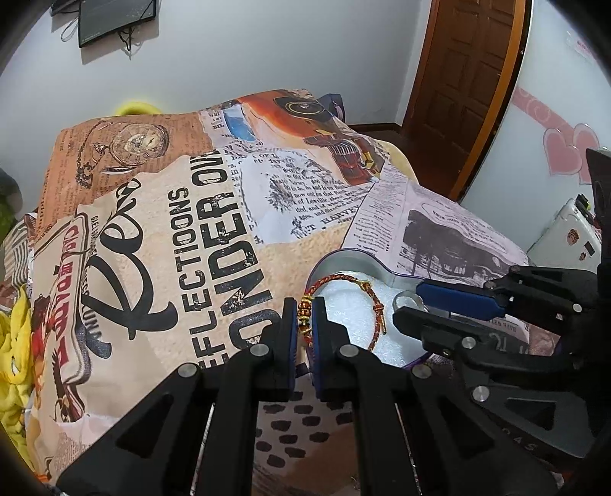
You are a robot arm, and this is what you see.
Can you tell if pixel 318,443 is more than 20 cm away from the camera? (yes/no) No.
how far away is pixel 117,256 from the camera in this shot About 16.8 cm.
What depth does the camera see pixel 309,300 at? About 14.1 cm.
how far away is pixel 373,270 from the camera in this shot About 16.7 cm.
